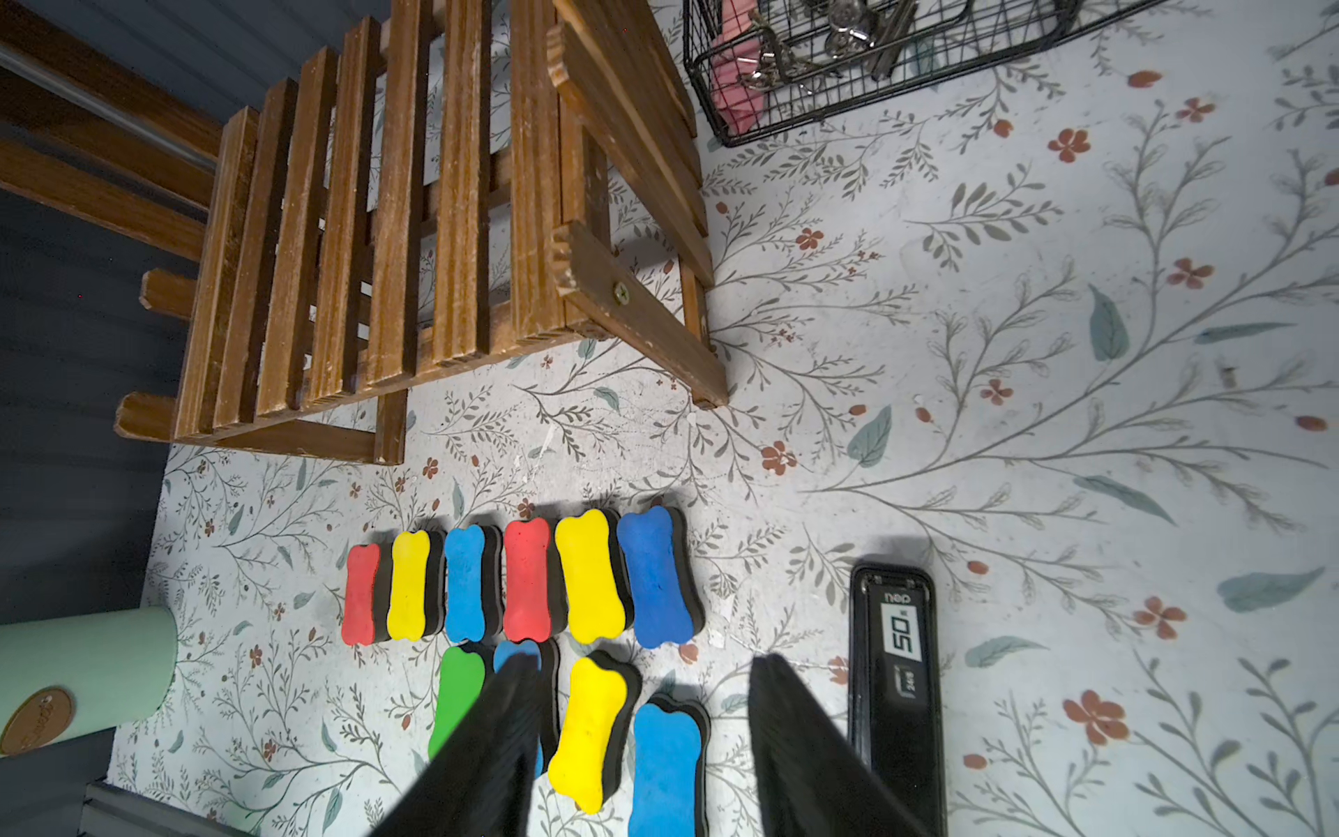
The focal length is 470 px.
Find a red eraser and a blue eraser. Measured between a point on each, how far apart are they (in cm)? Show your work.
Red eraser: at (537, 597), depth ≈ 30.2 cm
Blue eraser: at (671, 617), depth ≈ 26.2 cm
Difference in the image plane ≈ 8.5 cm
Depth difference = 30.2 - 26.2 = 4.0 cm
Total distance = sqrt(difference in the image plane^2 + depth difference^2) = sqrt(8.5^2 + 4.0^2) = 9.4 cm
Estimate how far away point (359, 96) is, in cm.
25.6
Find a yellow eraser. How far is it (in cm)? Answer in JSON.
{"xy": [583, 536], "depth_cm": 29.7}
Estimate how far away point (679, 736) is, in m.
0.252
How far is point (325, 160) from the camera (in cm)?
27.0
